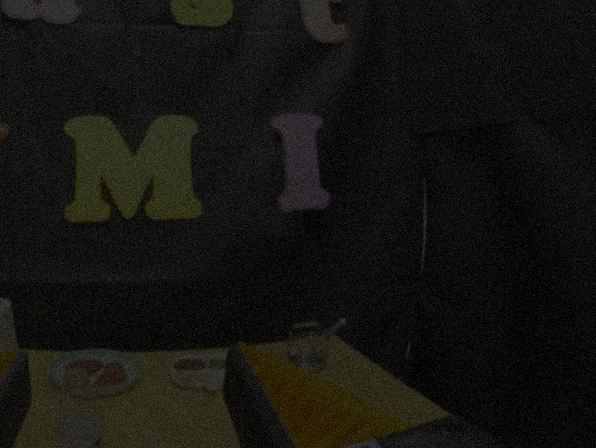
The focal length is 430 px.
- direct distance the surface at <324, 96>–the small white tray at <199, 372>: 0.931 m
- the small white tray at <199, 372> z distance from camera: 0.847 m
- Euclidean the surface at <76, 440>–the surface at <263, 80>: 1.102 m
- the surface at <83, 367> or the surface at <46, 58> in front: The surface at <83, 367>
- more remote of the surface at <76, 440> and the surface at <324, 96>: The surface at <324, 96>
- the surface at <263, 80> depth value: 1.171 m
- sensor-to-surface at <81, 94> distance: 0.950 m
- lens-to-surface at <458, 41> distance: 1.200 m
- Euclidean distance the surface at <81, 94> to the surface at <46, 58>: 0.159 m
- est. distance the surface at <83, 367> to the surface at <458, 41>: 1.457 m
